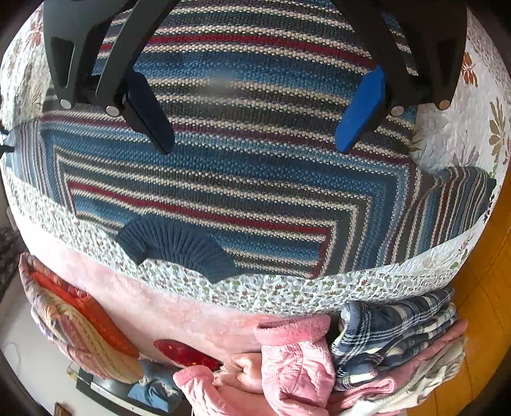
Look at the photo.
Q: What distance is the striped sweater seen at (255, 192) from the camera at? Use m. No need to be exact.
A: 0.21 metres.
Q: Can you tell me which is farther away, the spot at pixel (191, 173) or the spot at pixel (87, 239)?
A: The spot at pixel (87, 239).
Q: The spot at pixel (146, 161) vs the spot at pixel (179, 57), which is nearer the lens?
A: The spot at pixel (179, 57).
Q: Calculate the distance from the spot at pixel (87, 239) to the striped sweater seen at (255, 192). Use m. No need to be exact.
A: 0.36 metres.
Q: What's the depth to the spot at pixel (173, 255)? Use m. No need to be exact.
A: 0.27 metres.
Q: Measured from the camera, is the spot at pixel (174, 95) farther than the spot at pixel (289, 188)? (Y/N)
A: N.
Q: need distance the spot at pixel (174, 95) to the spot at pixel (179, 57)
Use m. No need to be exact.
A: 0.04 metres.
